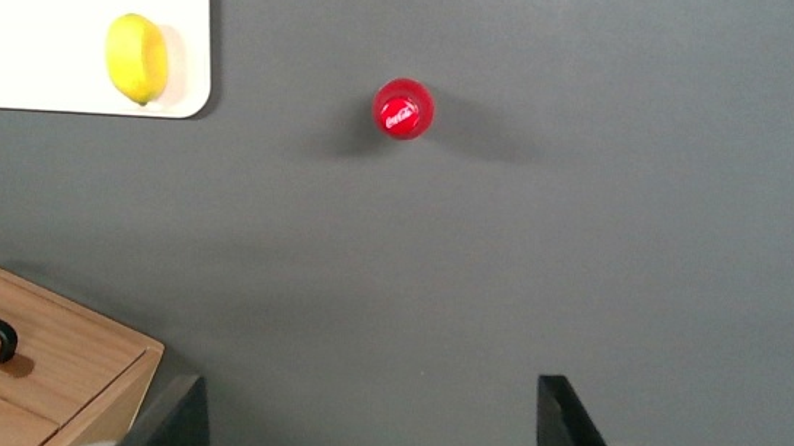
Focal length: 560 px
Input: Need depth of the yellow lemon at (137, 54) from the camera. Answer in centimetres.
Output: Looks like 51.4 cm.
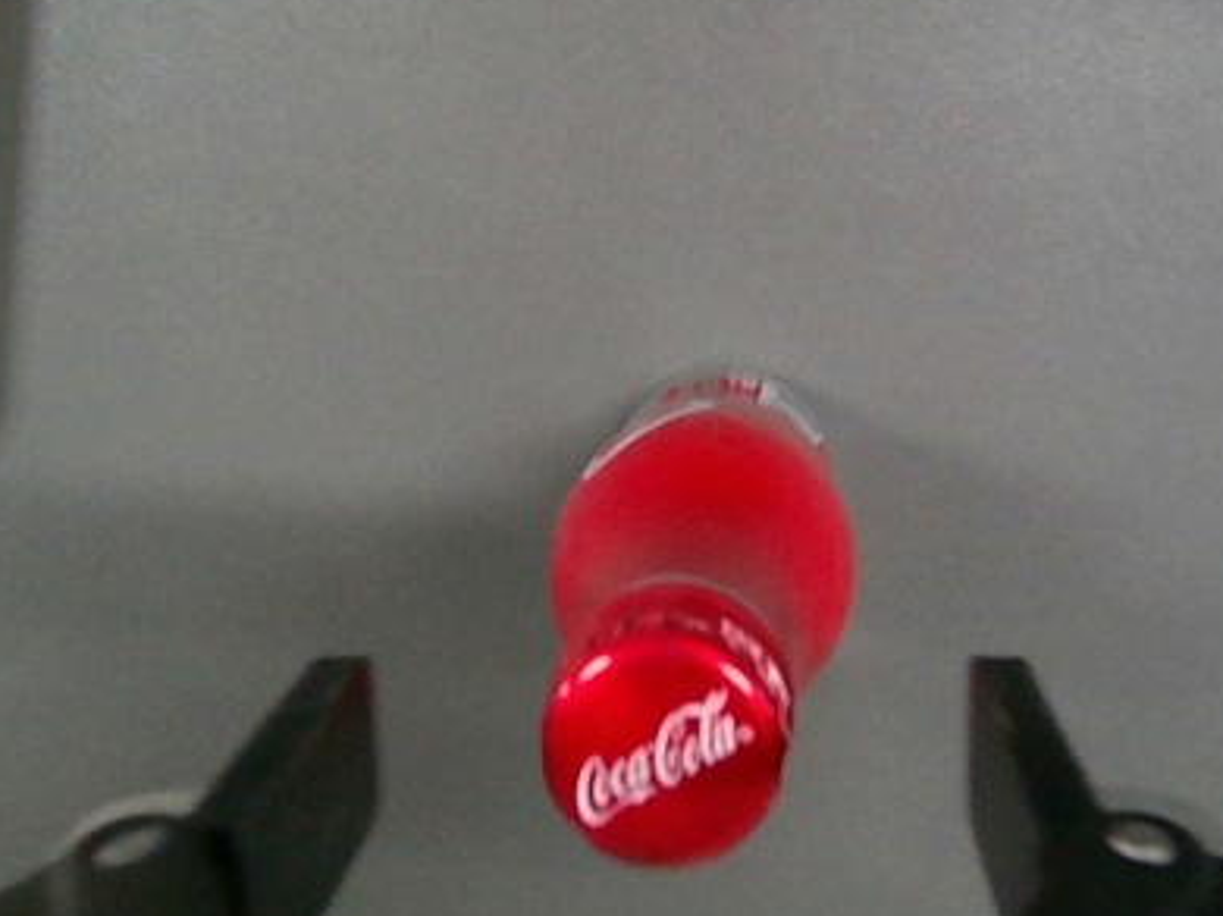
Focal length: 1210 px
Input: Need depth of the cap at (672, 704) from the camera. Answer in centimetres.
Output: Looks like 13.6 cm.
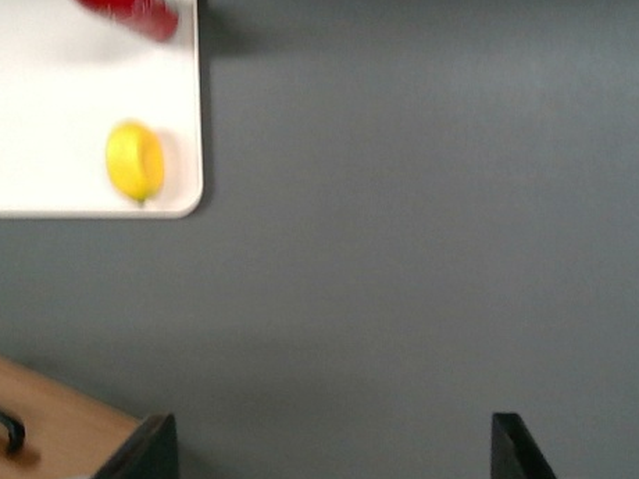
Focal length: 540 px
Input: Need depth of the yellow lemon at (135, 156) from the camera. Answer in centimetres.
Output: Looks like 52.8 cm.
